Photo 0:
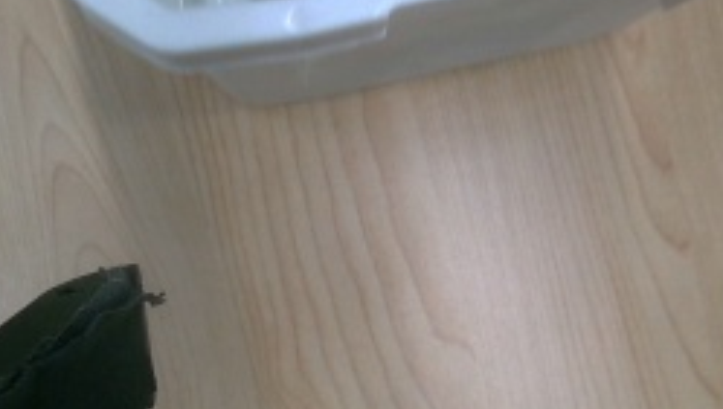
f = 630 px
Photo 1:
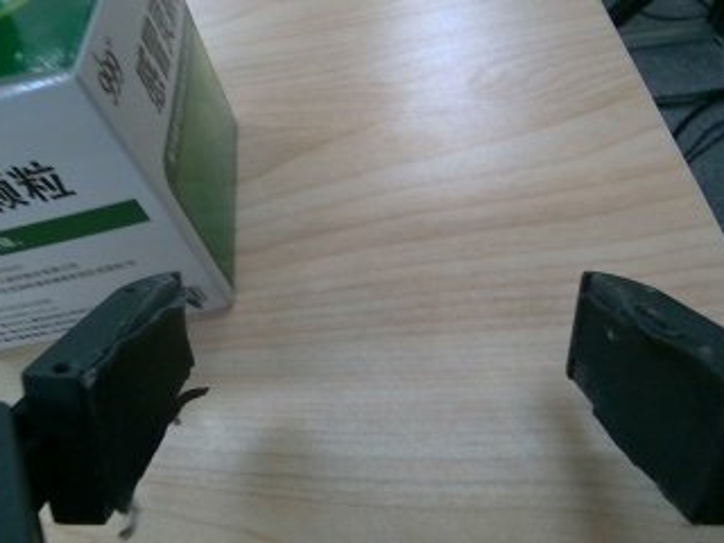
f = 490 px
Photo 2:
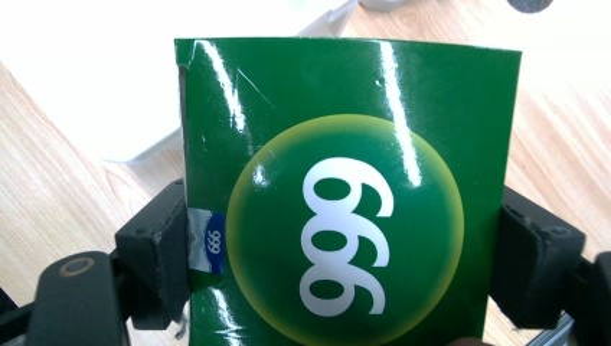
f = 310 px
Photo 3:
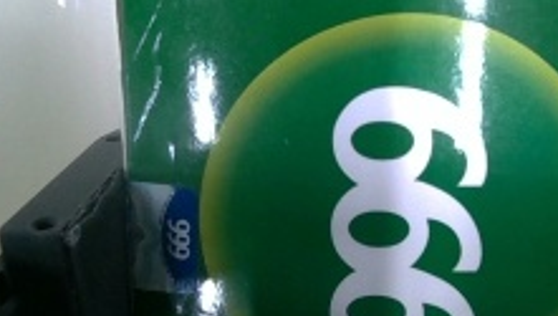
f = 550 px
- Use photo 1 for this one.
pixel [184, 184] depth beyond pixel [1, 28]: 2.9 centimeters
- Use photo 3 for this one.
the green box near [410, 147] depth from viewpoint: 6.9 centimeters
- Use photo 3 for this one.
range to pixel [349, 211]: 7.1 centimeters
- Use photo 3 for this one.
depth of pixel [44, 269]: 6.8 centimeters
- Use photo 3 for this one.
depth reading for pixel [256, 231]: 7.4 centimeters
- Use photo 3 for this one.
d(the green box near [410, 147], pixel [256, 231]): 2.3 centimeters
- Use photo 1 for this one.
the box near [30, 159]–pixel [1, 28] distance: 2.5 centimeters
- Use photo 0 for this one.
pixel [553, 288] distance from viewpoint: 24.4 centimeters
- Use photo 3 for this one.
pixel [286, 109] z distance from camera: 7.0 centimeters
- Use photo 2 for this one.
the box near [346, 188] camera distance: 7.0 centimeters
